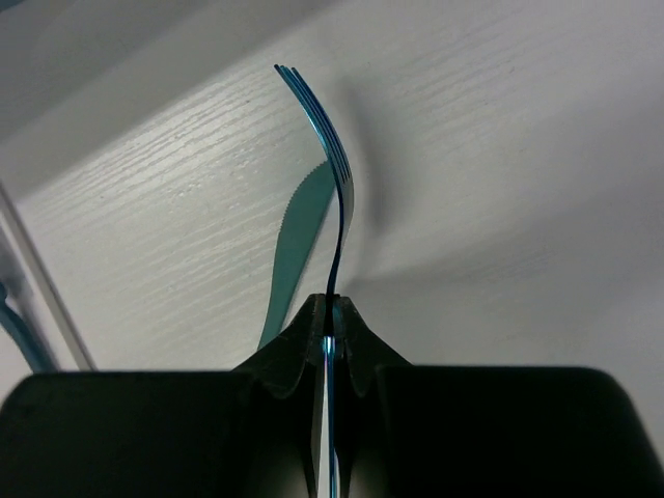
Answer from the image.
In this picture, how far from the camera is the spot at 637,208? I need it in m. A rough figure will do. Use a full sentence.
The spot at 637,208 lies at roughly 0.14 m from the camera.
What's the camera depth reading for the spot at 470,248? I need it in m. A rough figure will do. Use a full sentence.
Along the camera's viewing axis, the spot at 470,248 is 0.15 m out.
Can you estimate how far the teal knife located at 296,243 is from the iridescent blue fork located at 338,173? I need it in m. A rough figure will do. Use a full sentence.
Taking depth into account, the iridescent blue fork located at 338,173 and the teal knife located at 296,243 are 0.03 m apart.
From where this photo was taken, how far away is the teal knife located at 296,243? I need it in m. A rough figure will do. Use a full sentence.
Measured from the camera, the teal knife located at 296,243 is 0.16 m away.
